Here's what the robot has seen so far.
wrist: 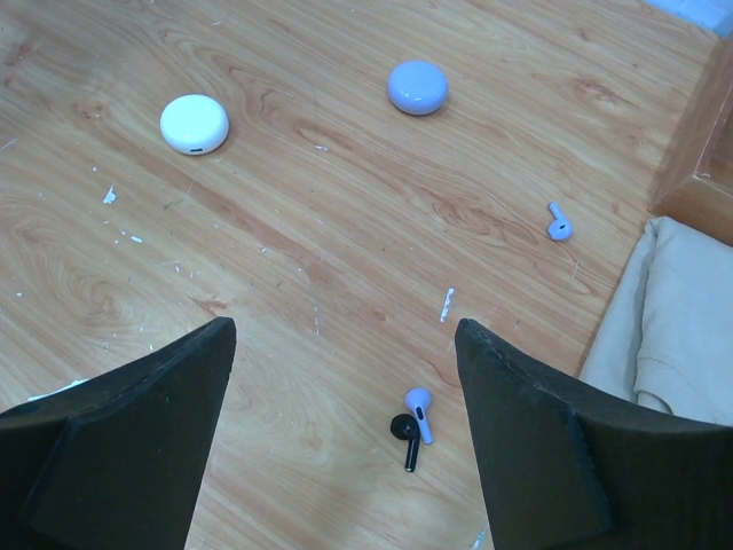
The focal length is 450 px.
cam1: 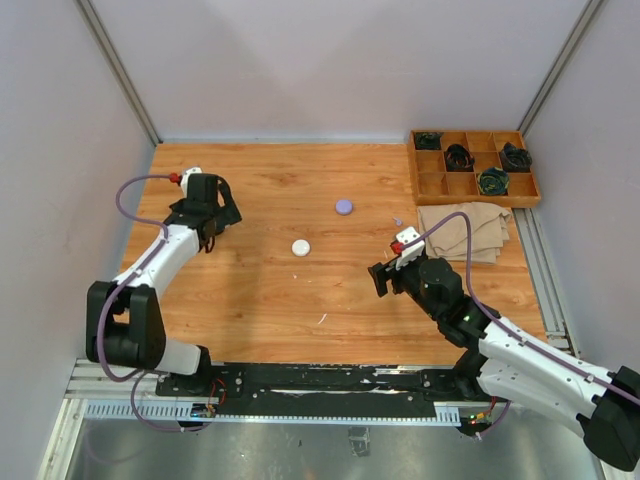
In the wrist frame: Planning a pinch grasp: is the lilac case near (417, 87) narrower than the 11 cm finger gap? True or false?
true
